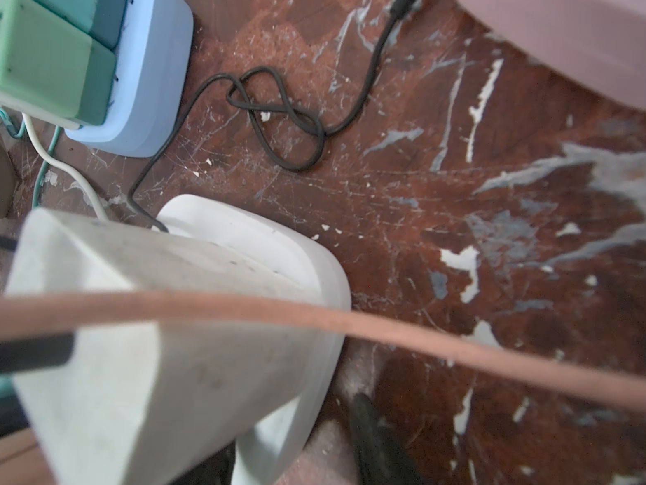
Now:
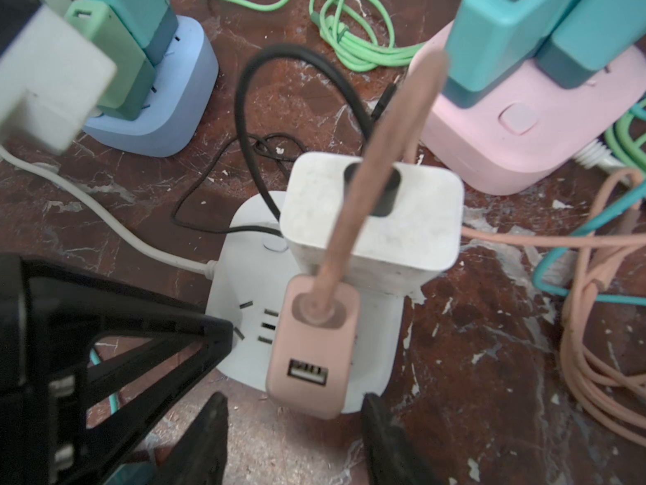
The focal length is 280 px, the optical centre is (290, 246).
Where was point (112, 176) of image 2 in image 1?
[120, 185]
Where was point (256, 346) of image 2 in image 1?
hidden
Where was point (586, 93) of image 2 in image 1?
out of view
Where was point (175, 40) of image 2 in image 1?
[129, 4]
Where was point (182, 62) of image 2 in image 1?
[136, 34]
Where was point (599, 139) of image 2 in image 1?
out of view
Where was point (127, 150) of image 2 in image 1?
[124, 155]
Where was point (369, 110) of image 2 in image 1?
[393, 5]
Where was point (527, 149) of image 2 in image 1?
out of view
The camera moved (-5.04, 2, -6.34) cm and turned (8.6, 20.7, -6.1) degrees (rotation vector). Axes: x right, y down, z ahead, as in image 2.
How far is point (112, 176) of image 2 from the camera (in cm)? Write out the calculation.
In image 1: (120, 185)
Lens distortion: small
Corrected for the turn = (120, 185) rotated by (-8.6, -20.7, 6.1) degrees = (-48, 184)
Parallax in x = -48 − 112 = -160 px
Pixels from centre = -48 − 290 = -338 px
Depth = (focal length × move right − pixels from centre × move ahead) / parallax = (280 × (-5.04) − (-338) × (-6.34)) / (-160) = (-1411.2 − 2142.92) / (-160) = -3554.12 / (-160) = 22.2 cm
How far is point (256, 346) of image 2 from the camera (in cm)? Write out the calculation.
In image 1: hidden, so can't triangulate
Estimated depth ≈ 14.0 cm
